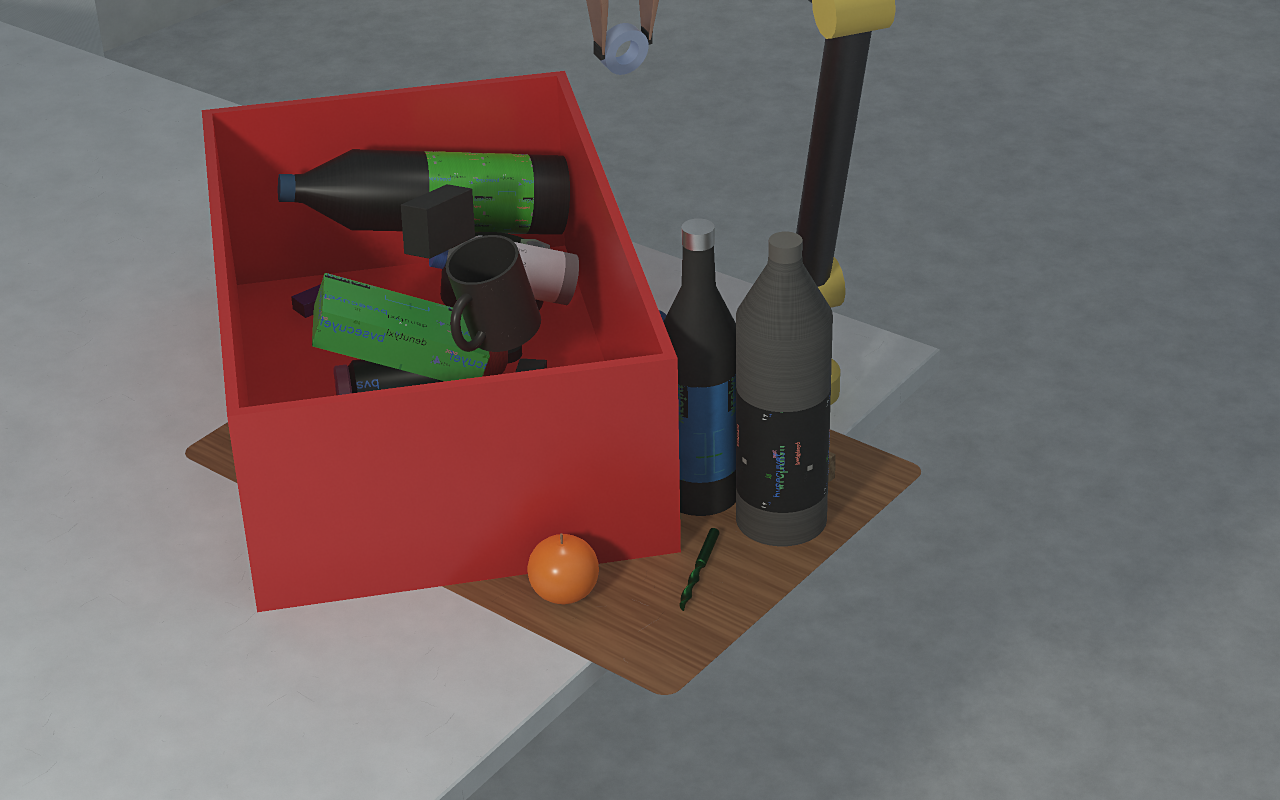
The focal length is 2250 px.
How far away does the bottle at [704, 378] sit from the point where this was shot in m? 2.10
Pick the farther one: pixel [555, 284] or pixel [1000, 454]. pixel [1000, 454]
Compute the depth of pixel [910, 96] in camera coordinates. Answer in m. 4.82
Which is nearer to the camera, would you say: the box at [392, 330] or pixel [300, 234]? box at [392, 330]
